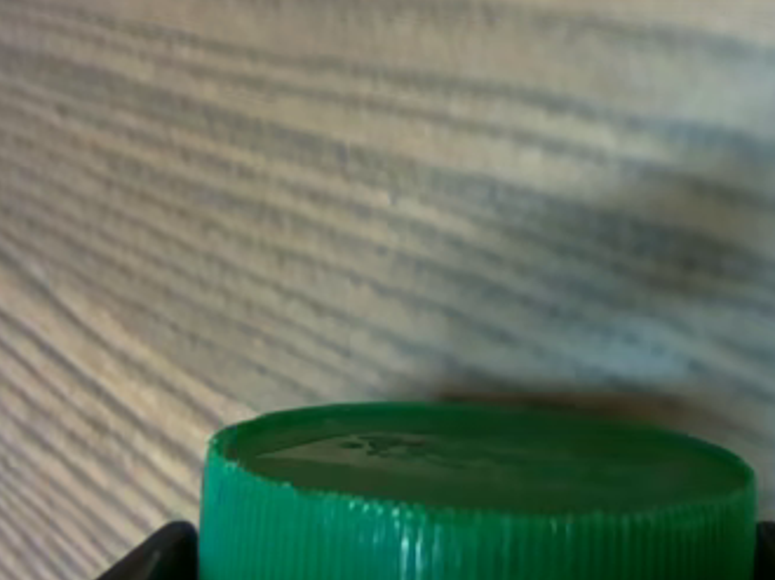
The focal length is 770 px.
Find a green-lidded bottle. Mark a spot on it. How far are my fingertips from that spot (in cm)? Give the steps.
Where the fingertips would meet: at (492, 565), depth ~ 9.5 cm
Green-lidded bottle: at (470, 557), depth ~ 6.5 cm
Forward = object depth - fingertip depth = 6.5 - 9.5 = -3.0 cm
Right of the fingertips ~ -0.2 cm
Down from the fingertips ~ -1.2 cm
Total distance = sqrt(forward**2 + right**2 + down**2) = sqrt((-3.0)**2 + (-0.2)**2 + (-1.2)**2) = 3.2 cm
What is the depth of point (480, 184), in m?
0.139
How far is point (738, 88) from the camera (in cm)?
12.6
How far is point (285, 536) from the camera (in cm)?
7.1
